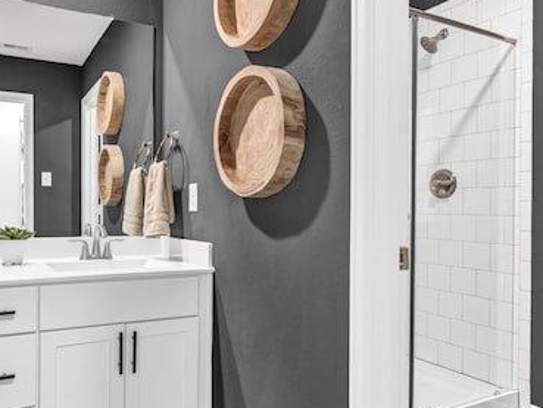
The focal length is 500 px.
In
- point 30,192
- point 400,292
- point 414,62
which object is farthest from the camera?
point 414,62

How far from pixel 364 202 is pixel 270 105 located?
0.54 metres

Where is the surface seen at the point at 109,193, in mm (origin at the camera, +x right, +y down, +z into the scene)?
(-810, -52, 2405)

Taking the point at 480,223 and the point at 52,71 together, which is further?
the point at 480,223

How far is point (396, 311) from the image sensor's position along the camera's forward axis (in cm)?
139

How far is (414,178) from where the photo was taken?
2.71 m

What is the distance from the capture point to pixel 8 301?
5.33 feet

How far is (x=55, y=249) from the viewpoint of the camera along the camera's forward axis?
2.27 metres

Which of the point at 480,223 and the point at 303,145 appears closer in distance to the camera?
the point at 303,145

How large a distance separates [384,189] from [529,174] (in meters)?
1.82

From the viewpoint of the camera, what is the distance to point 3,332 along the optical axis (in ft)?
5.30

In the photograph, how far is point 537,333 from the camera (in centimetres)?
279

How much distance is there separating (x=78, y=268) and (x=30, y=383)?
526 millimetres

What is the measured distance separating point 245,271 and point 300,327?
37 cm

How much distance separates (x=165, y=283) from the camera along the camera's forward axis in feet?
6.45

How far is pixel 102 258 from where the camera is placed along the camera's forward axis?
7.58ft

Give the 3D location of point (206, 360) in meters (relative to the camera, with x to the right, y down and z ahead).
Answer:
(-0.28, 0.66, 2.08)

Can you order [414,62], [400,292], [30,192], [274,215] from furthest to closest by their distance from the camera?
1. [414,62]
2. [30,192]
3. [274,215]
4. [400,292]

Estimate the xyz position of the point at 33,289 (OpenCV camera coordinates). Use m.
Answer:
(-0.85, 0.30, 1.67)

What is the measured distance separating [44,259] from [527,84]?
8.71 ft

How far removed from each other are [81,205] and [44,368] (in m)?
0.89

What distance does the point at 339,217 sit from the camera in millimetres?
1468
